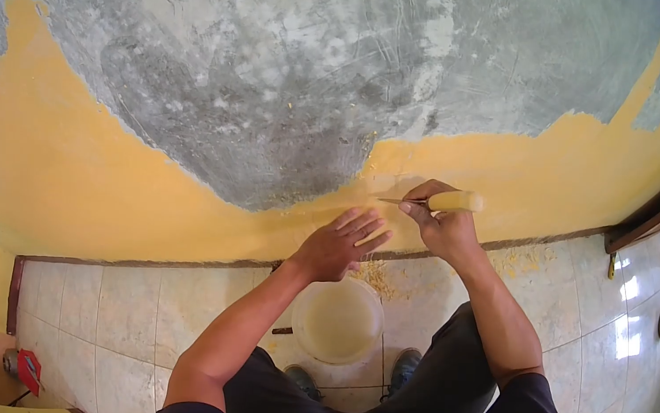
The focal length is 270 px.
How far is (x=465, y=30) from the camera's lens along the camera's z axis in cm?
18.2

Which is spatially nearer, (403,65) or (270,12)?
(270,12)

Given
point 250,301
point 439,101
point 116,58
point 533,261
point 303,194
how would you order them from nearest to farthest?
point 116,58 → point 439,101 → point 250,301 → point 303,194 → point 533,261

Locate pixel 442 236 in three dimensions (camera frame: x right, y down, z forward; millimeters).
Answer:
(135, 35, 306)

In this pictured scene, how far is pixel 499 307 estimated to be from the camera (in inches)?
11.44

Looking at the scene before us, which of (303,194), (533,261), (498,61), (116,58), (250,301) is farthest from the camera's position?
(533,261)

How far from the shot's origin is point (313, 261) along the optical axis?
1.387 feet

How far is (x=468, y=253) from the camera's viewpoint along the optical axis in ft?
0.984

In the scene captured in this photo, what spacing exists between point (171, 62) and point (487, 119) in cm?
34.9

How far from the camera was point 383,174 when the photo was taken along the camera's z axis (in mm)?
394

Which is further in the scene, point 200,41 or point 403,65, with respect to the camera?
point 403,65

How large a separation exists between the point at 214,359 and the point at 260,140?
0.288m

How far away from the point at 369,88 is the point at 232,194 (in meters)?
0.283

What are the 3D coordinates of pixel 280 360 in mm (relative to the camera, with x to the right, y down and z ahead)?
(-140, 451, 698)

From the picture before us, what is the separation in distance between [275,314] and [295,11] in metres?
0.383

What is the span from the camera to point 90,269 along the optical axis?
909mm

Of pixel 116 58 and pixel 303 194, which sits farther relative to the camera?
pixel 303 194

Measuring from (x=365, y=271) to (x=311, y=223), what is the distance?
1.085 ft

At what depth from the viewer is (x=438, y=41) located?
197mm

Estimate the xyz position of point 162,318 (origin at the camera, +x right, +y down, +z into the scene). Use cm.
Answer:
(-61.2, 40.5, 79.7)

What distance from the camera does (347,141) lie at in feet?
1.068

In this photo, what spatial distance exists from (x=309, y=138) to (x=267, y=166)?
0.082 m

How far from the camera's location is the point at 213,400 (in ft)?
0.814
